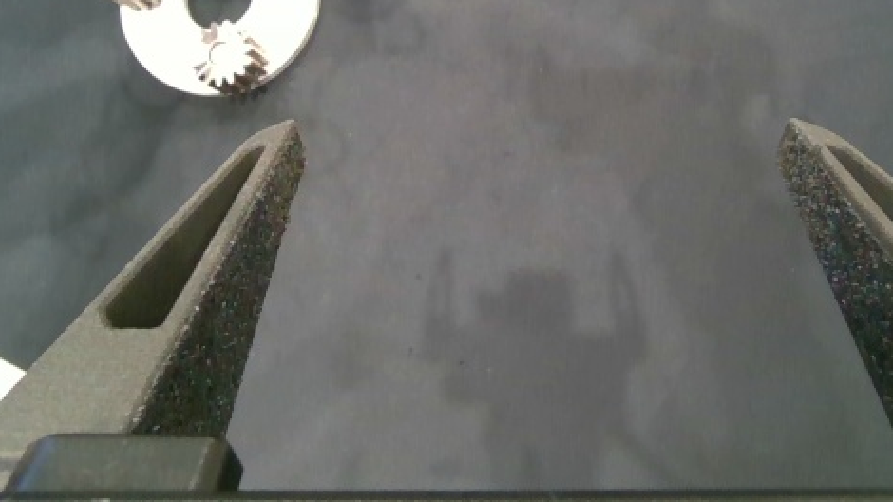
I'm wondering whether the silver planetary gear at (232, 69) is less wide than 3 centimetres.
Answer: Nope.
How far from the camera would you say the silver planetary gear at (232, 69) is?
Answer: 39.0 centimetres.
